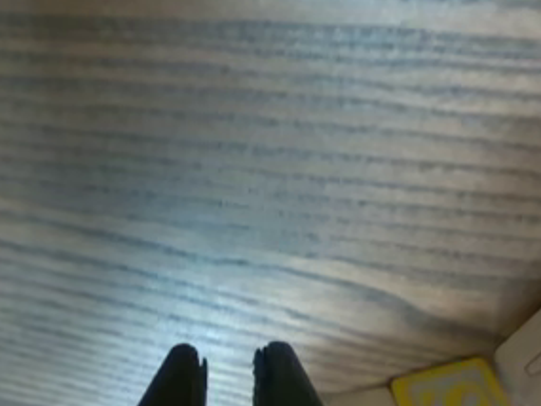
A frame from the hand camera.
Are the camera and the point at [524, 76] separated by more than 0.1 m?
Answer:
Yes
Let me know the depth of the point at [274, 139]. Use m. No need to be exact.
Answer:
0.16 m
Distance of the point at [169, 274] from the lens? Use m. No need to be exact.
Answer:
0.18 m
Tell me the depth offset from the point at [67, 186] to the point at [532, 291]. Use m. No need to be exact.
Answer:
0.03 m
Can you see whether the point at [473, 247] or the point at [160, 74] is farther from the camera?
Answer:
The point at [473, 247]
I'd like to know the distance between the point at [274, 139] and the point at [473, 247]. Use m. No need to be exact.
Answer:
0.07 m
